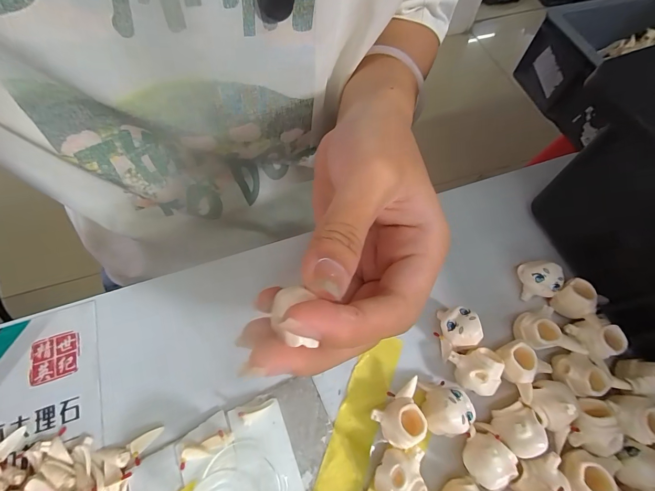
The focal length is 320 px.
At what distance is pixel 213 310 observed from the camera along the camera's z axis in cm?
17.4

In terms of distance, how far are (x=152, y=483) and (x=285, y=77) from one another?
0.222 meters

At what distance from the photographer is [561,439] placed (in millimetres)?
145

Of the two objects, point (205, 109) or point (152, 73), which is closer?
point (152, 73)

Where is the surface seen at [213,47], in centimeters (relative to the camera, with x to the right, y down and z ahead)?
(-6.2, -10.7, 17.6)

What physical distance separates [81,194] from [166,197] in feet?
0.192

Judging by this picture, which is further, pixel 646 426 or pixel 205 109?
pixel 205 109

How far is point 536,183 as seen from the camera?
0.208 meters

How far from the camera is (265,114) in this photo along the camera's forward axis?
0.213 metres

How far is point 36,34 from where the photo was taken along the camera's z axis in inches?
5.76

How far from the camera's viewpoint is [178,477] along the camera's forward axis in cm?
14.2

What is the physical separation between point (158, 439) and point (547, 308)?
0.201 metres

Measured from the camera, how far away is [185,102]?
19.2 centimetres

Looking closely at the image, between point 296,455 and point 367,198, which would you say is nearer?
point 367,198

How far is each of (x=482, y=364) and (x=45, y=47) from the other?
250mm

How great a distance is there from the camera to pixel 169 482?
141 millimetres

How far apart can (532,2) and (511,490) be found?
2564 mm

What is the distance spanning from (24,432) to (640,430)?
0.907 ft

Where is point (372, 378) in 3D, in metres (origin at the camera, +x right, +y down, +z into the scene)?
(0.023, 0.067, 0.164)

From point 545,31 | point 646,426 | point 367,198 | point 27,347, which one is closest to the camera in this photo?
point 367,198

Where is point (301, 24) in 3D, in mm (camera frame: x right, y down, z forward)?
(-15, -126, 184)

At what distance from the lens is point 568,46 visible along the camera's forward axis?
53.7 cm

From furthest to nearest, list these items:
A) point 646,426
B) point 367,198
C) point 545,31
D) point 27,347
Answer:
1. point 545,31
2. point 27,347
3. point 646,426
4. point 367,198
